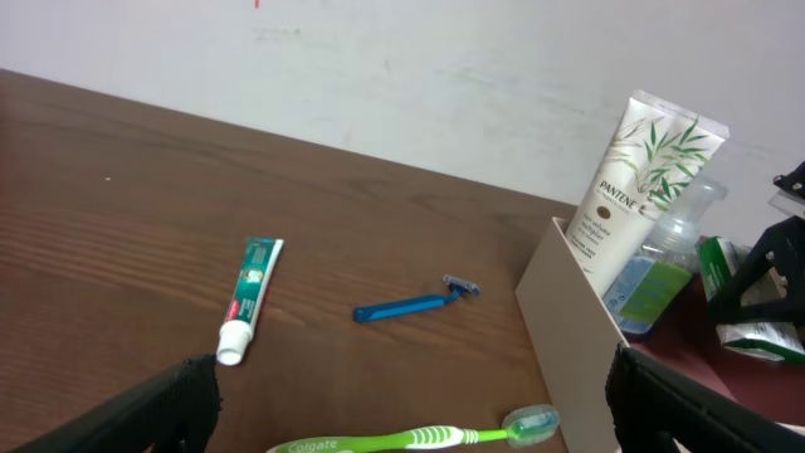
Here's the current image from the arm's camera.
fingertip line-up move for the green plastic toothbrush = Right by 8.4 centimetres, then down by 16.1 centimetres.
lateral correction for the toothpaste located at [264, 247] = Left.
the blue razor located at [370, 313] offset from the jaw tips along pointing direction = 19.6 centimetres.
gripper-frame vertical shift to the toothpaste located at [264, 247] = Down by 9.9 centimetres.
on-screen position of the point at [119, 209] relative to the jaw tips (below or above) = Above.
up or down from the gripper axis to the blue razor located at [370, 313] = Down.
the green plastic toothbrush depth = 26.8 centimetres.
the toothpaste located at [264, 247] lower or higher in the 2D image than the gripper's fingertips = Higher.
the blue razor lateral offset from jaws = Left by 2.8 centimetres.
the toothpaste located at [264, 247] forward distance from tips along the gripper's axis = 24.1 centimetres.
